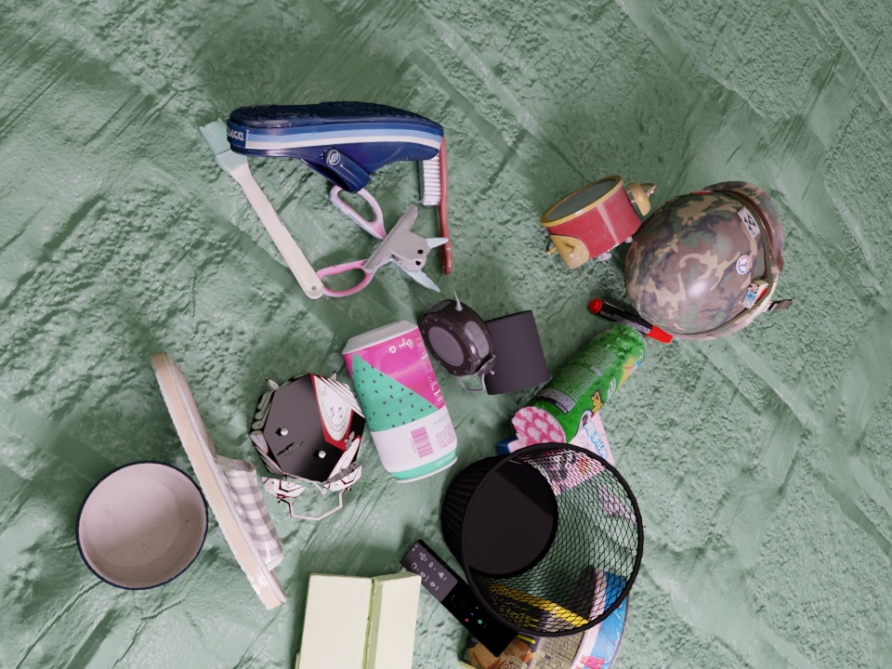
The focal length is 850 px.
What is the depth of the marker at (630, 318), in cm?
118.9
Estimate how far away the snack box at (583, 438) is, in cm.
108.6
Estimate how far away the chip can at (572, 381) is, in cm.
107.4
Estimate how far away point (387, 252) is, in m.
0.97
